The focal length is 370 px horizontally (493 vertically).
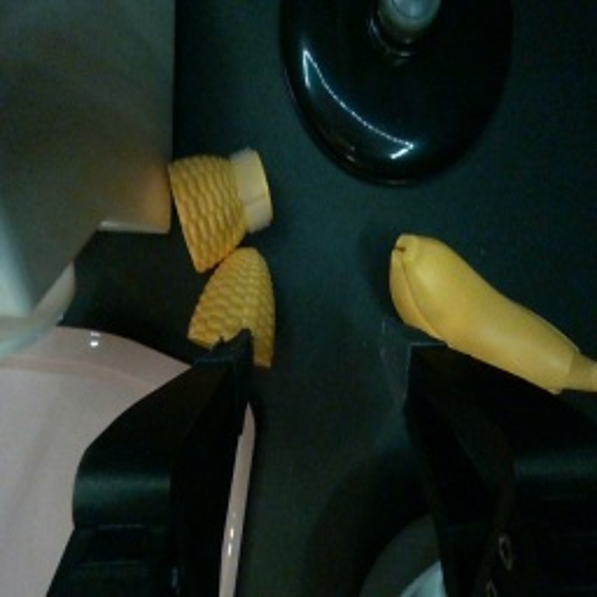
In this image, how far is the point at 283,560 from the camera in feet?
0.60

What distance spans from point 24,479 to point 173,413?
150 millimetres

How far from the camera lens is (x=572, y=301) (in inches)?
7.19

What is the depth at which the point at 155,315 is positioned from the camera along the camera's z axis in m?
0.18

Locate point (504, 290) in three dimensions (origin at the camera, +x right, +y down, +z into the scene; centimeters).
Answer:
(10.3, -0.2, 18.3)

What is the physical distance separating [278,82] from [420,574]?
0.17 meters

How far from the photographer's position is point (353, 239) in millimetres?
183

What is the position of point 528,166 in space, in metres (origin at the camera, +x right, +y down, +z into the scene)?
(0.115, -0.049, 0.183)

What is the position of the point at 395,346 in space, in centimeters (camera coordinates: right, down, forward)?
(3.4, 1.3, 13.0)

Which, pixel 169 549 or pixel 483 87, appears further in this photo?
pixel 483 87

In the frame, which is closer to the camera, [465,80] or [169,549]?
[169,549]

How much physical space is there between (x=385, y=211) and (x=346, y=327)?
0.157 feet

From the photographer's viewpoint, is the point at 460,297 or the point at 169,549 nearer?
the point at 169,549

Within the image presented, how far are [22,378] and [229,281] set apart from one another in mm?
117

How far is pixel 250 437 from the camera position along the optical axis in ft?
0.57

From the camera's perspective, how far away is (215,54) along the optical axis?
0.604 feet

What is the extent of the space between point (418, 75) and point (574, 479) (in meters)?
0.15

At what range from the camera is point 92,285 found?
0.18 metres

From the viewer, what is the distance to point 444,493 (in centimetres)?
10.5

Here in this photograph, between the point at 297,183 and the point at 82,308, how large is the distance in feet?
0.39

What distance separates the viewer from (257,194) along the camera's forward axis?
0.16 meters
